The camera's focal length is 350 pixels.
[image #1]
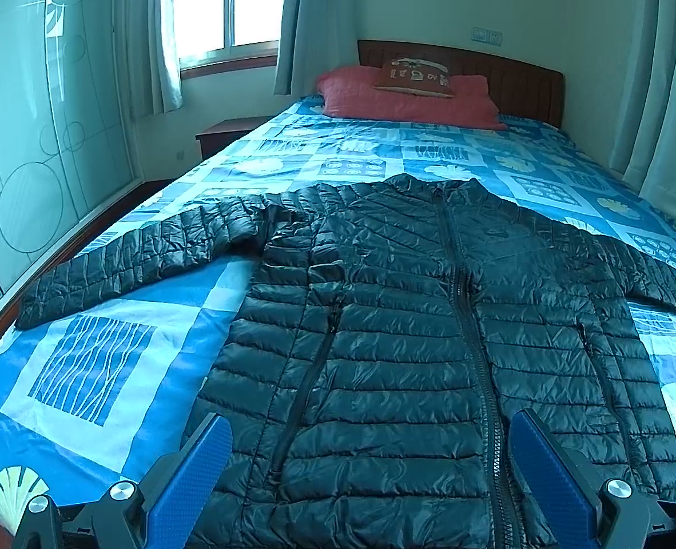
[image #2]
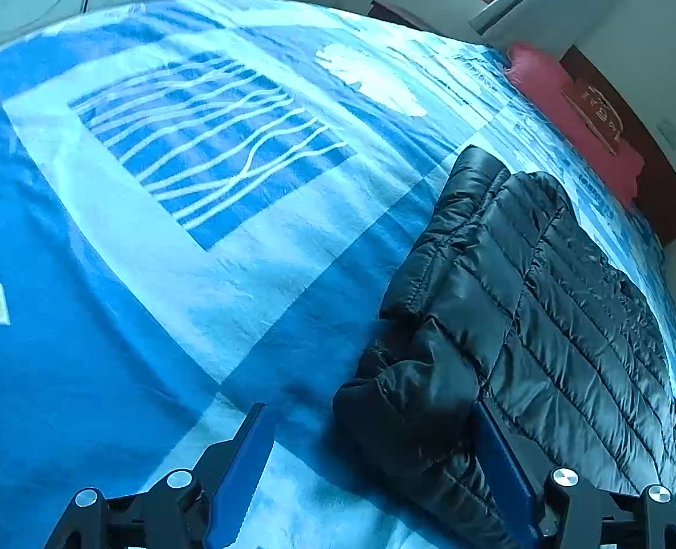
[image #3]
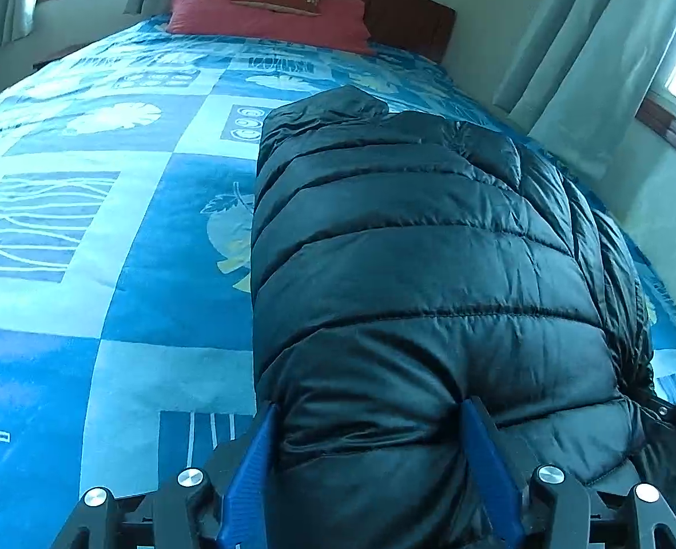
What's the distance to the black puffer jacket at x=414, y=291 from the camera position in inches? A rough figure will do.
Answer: 5 inches.
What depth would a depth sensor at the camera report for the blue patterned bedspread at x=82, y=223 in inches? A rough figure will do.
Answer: 9 inches.
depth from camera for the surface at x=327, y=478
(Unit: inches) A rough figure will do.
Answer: 4 inches.
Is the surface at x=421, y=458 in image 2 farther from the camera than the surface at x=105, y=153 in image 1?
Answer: No.
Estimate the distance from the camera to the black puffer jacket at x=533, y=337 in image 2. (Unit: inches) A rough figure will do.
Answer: 6 inches.
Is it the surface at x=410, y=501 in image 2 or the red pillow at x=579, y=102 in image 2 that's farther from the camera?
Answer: The red pillow at x=579, y=102 in image 2.
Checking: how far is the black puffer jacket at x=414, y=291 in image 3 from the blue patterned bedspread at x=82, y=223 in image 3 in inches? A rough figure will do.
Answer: 10 inches.
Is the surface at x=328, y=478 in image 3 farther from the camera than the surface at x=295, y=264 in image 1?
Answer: No.
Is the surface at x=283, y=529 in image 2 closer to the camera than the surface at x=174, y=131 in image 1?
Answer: Yes.
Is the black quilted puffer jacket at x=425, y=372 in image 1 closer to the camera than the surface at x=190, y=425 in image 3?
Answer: No.
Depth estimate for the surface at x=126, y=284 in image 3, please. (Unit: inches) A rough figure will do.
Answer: 8 inches.
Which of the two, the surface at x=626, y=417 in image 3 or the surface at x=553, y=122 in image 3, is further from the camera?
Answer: The surface at x=553, y=122 in image 3.
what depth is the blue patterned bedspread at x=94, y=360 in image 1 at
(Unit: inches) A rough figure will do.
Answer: 13 inches.
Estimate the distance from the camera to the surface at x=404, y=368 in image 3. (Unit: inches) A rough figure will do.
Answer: 4 inches.
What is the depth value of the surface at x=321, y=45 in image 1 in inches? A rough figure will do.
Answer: 62 inches.
